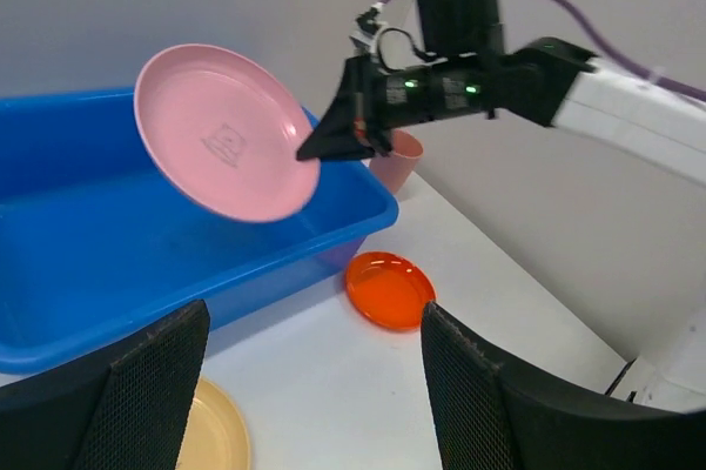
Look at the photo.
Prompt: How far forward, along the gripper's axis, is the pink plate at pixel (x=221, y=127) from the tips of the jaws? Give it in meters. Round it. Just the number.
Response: 0.31

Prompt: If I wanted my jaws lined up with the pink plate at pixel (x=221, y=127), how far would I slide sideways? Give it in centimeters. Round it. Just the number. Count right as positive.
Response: -11

